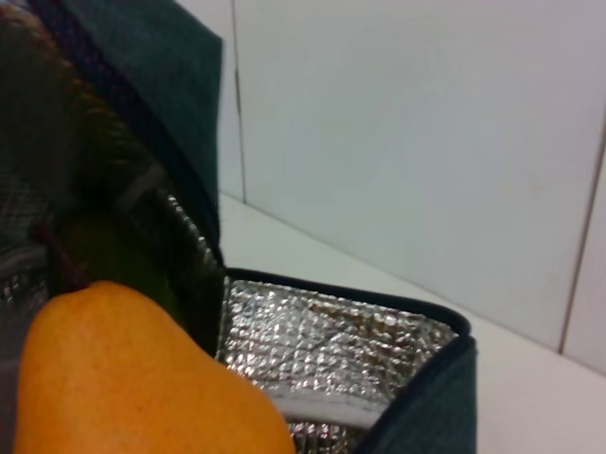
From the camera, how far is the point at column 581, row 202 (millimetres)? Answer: 344
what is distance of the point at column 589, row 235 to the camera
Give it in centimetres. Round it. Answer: 35
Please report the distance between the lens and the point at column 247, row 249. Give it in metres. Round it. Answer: 0.58
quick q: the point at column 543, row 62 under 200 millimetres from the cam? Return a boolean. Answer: False
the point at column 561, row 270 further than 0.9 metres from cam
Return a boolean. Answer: False
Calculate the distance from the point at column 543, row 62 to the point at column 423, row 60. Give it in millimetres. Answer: 94
